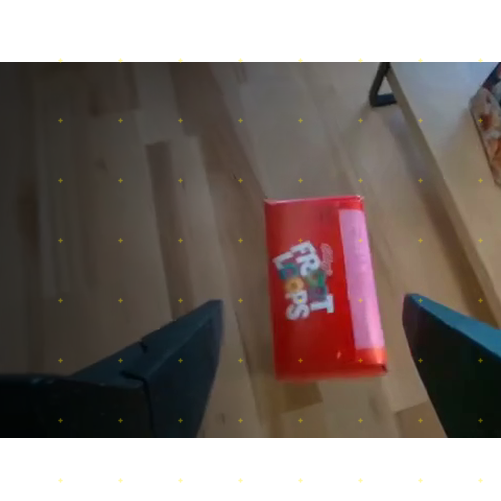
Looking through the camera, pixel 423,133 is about 23.4 cm away.
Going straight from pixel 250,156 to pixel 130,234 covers 11.5 cm.
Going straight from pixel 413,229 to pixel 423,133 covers 7.2 cm.
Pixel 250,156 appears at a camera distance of 28.7 cm.
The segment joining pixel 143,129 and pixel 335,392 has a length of 26.1 cm.
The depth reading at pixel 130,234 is 26.9 cm.
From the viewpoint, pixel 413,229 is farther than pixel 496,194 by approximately 4.3 cm.
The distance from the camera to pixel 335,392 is 22.3 cm.
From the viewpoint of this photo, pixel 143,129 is 30.1 cm away.
